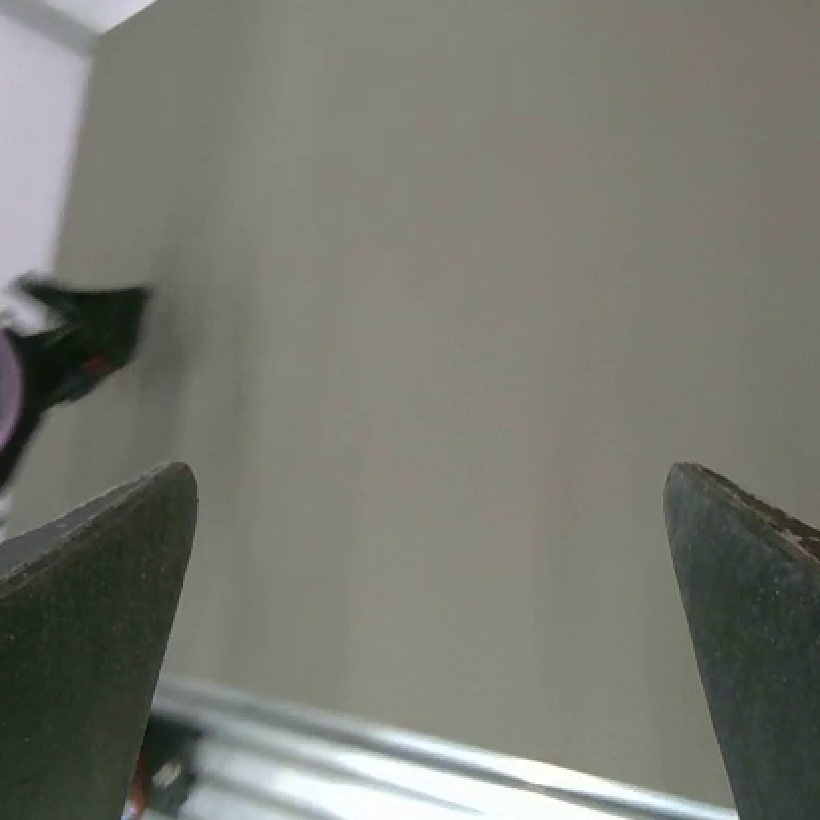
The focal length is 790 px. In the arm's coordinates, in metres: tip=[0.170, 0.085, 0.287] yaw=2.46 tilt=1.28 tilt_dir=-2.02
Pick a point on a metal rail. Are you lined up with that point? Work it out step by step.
Metal rail: pixel (406, 758)
Where the gripper would land if lowered straight down: (803, 571)
Gap right in the picture: about -0.238 m
Gap up in the picture: about -0.097 m
Picture right, in the arm's axes = (cos(yaw), sin(yaw)) = (cos(2.46), sin(2.46)) = (-0.777, 0.630)
Picture up, in the arm's axes = (-sin(yaw), cos(yaw)) = (-0.630, -0.777)
Move = gap right * picture right + gap up * picture up = -0.238 * (-0.777, 0.630) + (-0.097) * (-0.630, -0.777) = (0.246, -0.075) m
Target = tip + move = (0.170, 0.085) + (0.246, -0.075) = (0.416, 0.010) m
Distance to move = sqrt(0.246^2 + (-0.075)^2) = 0.257 m
Lined up (within 0.02 m)? 0.257 >= 0.02, so no
